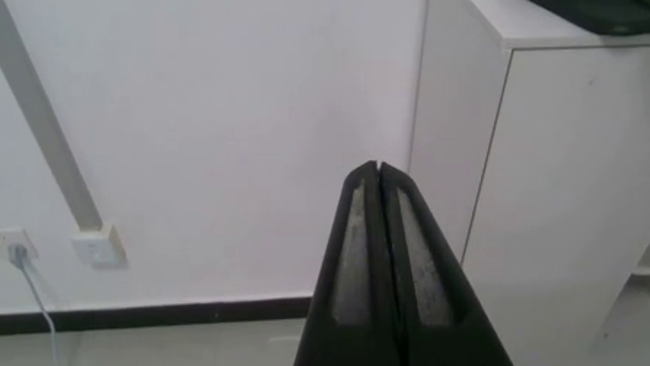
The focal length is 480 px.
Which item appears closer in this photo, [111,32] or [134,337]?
[111,32]

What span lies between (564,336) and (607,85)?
16.61 inches

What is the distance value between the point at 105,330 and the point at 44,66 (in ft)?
1.938

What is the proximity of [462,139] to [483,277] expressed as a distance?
0.174 meters

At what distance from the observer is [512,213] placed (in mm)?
496

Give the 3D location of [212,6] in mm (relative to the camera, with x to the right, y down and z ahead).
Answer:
(-143, -223, 616)

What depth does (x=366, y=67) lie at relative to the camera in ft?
2.211

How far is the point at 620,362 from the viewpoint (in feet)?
2.618

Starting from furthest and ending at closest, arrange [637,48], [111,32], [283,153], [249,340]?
[249,340] → [283,153] → [111,32] → [637,48]

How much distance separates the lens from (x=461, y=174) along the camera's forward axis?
0.517 metres

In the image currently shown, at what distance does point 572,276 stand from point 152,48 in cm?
61.4

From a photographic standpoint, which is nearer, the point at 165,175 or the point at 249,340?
the point at 165,175

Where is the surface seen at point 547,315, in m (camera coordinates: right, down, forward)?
(0.301, 0.180, 0.631)

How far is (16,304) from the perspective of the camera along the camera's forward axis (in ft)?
3.135

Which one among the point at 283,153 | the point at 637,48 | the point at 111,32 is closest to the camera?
the point at 637,48

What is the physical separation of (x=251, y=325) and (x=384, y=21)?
0.677m

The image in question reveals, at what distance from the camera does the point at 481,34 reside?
43.1 centimetres

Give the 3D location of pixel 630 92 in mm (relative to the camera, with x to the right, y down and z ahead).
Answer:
(269, -80, 413)

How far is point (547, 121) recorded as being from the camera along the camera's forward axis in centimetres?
42.5

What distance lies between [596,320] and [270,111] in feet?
1.819

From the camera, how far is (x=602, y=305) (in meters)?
0.629

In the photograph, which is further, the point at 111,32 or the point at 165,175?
the point at 165,175

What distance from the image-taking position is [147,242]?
2.837 ft
